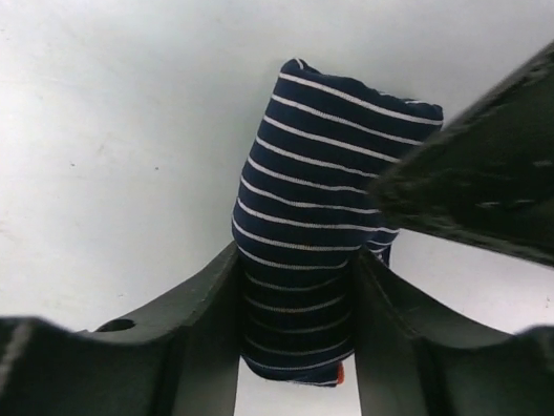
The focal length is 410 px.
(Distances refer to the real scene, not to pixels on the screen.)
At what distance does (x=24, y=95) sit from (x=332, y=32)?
9.7cm

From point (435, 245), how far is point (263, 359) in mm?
103

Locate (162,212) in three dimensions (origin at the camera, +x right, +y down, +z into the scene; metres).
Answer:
(-0.040, 0.002, 0.146)

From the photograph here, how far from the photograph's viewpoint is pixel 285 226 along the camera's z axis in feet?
0.388

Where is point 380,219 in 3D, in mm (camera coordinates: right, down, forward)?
(33, 3, 128)

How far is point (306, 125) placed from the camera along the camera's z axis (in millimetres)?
115

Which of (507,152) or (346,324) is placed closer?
(507,152)

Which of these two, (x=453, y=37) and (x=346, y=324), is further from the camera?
(x=453, y=37)

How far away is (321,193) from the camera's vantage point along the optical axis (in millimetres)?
119

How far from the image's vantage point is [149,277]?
0.155 m

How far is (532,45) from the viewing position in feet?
0.526

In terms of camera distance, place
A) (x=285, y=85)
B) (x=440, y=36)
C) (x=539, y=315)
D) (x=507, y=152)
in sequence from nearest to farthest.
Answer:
(x=507, y=152) < (x=285, y=85) < (x=440, y=36) < (x=539, y=315)

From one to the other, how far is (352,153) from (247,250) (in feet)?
0.136

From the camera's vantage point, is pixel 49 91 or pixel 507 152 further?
pixel 49 91

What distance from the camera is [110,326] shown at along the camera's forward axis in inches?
2.98

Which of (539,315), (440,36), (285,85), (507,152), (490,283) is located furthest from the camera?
(539,315)

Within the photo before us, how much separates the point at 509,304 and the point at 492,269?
0.032 meters

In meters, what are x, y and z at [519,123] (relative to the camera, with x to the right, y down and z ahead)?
(0.049, -0.017, 0.080)

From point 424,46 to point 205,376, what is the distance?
0.134 meters

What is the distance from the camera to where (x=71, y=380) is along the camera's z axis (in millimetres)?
40

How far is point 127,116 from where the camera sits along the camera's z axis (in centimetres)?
13.1

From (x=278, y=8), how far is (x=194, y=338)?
0.105 metres

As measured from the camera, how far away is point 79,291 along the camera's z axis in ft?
0.489
